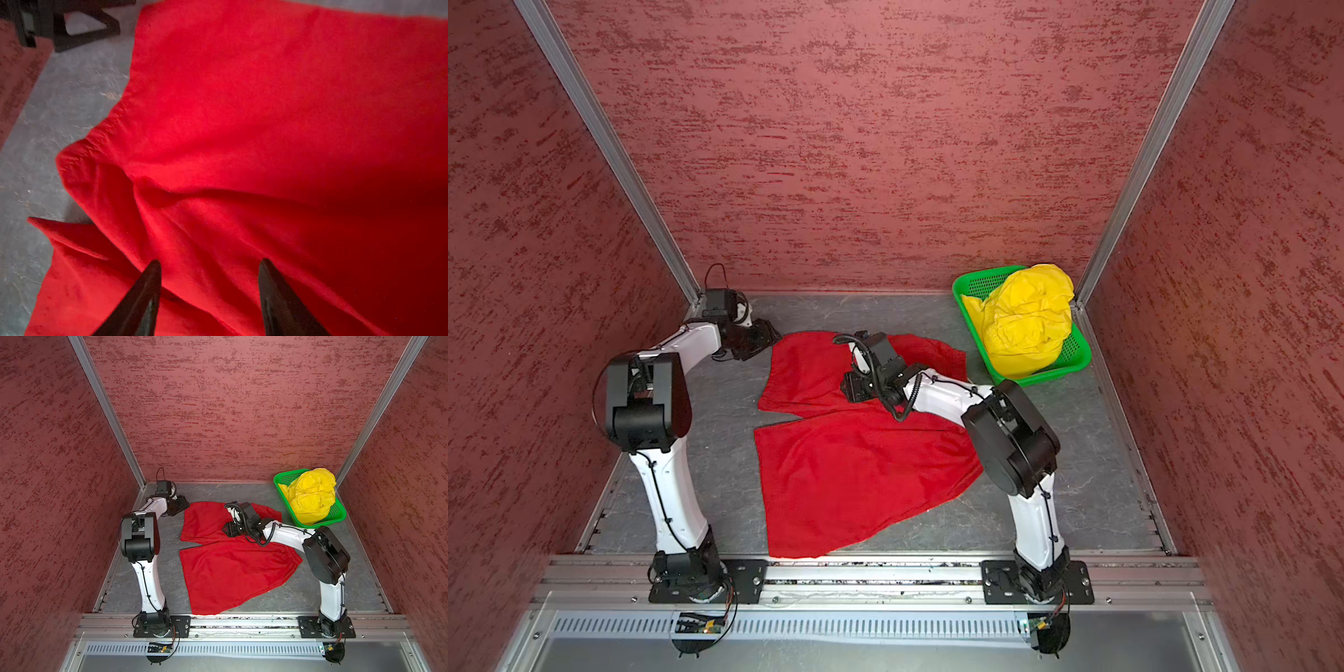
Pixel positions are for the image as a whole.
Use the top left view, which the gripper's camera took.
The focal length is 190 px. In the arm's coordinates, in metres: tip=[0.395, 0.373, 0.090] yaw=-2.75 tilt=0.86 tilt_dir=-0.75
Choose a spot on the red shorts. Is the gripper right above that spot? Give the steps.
Red shorts: at (377, 232)
Spot straight below the gripper: (236, 255)
Gap right in the image ≈ 0.091 m
Gap up in the image ≈ 0.016 m
Image right, in the arm's axes = (cos(yaw), sin(yaw)) = (cos(-2.75), sin(-2.75)) = (-0.924, -0.382)
Image up, in the arm's axes = (-sin(yaw), cos(yaw)) = (0.382, -0.924)
Move = gap right × image right + gap up × image up = 0.091 × (-0.924, -0.382) + 0.016 × (0.382, -0.924) = (-0.078, -0.050) m
New position = tip + move = (0.395, 0.373) + (-0.078, -0.050) = (0.317, 0.323) m
Distance to move = √((-0.078)² + (-0.050)²) = 0.093 m
Lined up (within 0.02 m)? 0.093 ≥ 0.02, so no
